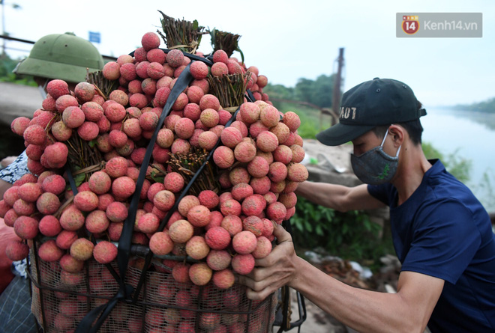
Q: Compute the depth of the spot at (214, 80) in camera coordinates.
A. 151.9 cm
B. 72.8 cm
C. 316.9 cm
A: B.
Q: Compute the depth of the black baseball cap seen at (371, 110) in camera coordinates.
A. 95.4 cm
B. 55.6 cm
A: A.
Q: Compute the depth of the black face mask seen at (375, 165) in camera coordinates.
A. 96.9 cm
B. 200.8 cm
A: A.
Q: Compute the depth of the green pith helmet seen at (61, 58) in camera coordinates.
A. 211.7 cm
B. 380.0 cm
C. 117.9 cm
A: C.
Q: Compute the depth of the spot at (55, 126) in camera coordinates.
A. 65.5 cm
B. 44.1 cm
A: A.
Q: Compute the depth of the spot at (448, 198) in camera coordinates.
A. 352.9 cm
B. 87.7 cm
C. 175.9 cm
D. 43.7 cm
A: B.
